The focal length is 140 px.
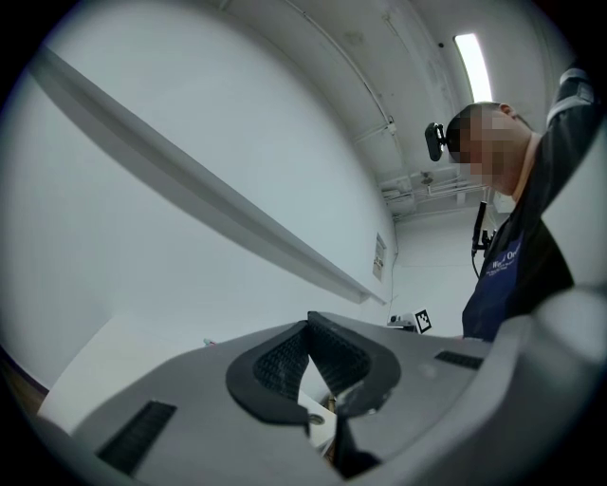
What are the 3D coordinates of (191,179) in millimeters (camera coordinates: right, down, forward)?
(-553, -300, 549)

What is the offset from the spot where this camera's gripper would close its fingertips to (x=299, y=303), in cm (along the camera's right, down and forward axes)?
(-5.6, 38.2, 86.1)

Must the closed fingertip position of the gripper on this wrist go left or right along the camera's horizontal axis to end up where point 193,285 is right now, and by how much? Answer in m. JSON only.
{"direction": "left", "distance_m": 0.516}

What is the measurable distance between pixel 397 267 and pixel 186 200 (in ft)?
9.074

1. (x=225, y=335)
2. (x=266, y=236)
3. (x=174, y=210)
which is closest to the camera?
(x=174, y=210)

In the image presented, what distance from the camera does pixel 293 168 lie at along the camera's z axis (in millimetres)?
807

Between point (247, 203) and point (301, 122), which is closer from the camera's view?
point (247, 203)

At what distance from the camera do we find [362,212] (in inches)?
57.92

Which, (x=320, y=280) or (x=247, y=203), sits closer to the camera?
(x=247, y=203)

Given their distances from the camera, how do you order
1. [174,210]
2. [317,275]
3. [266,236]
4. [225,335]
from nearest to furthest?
[174,210], [225,335], [266,236], [317,275]

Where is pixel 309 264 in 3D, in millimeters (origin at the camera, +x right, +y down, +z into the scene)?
(28, 171, 1087)

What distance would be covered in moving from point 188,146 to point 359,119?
1827 millimetres

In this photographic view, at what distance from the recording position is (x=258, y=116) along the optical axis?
2.099 feet

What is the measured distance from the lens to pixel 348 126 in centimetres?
148.0

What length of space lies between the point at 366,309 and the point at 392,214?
1.923m

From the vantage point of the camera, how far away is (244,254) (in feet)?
2.403

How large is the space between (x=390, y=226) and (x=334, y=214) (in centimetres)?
182.4

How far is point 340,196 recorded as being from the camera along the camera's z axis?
1.169m

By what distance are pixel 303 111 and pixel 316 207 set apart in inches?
33.17

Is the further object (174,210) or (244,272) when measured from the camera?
(244,272)

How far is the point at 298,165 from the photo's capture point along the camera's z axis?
0.837m

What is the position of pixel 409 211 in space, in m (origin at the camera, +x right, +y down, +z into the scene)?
(1.948, -0.585, 2.336)

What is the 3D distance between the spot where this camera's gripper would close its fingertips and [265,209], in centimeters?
61.3

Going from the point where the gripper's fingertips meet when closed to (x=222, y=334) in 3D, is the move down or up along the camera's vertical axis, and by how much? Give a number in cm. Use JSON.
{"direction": "down", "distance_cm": 41.5}

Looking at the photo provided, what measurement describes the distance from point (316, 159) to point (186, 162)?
827 millimetres

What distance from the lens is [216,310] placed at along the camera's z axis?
0.594 metres

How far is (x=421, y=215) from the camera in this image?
7.454ft
